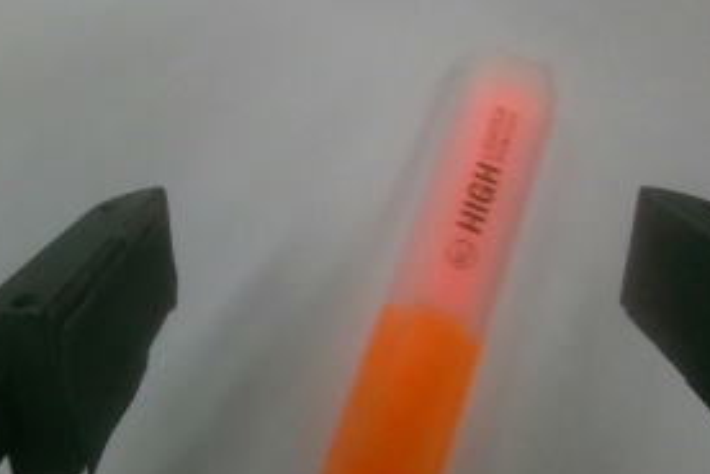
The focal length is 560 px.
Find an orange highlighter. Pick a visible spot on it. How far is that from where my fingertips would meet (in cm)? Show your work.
Where the fingertips would meet: at (390, 217), depth ≈ 11.4 cm
Orange highlighter: at (407, 392), depth ≈ 12.3 cm
Forward = object depth − fingertip depth = 12.3 − 11.4 = 0.9 cm
Right of the fingertips ≈ 0.5 cm
Down from the fingertips ≈ 3.9 cm
Total distance = √(forward² + right² + down²) = √(0.9² + 0.5² + 3.9²) = 4.0 cm
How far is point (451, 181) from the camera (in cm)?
14.4
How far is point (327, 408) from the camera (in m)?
0.130
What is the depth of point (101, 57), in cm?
16.4
